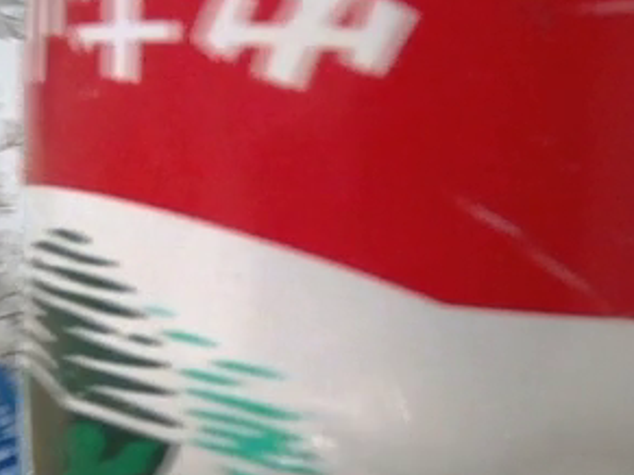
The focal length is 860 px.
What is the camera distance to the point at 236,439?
0.165ft

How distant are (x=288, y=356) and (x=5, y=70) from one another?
0.257 m

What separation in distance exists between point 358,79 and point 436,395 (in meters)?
0.019

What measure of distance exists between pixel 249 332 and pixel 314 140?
1.2cm

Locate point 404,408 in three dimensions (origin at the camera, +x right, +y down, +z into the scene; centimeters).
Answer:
(0.5, 1.0, 4.9)

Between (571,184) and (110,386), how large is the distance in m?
0.031

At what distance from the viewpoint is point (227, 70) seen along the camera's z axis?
52 mm

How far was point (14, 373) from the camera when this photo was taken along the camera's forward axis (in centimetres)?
23.6

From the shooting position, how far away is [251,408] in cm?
5.0

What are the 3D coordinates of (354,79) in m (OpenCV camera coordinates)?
(0.002, -0.009, 0.050)

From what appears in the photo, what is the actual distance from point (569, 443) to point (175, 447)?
24 millimetres

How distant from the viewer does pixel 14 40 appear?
0.930ft

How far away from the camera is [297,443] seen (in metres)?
0.049

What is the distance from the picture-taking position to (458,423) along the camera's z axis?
49 mm

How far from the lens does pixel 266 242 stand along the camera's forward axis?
5.1 centimetres

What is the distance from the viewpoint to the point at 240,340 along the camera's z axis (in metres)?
0.051

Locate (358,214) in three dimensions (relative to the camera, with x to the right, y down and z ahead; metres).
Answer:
(0.002, -0.001, 0.050)
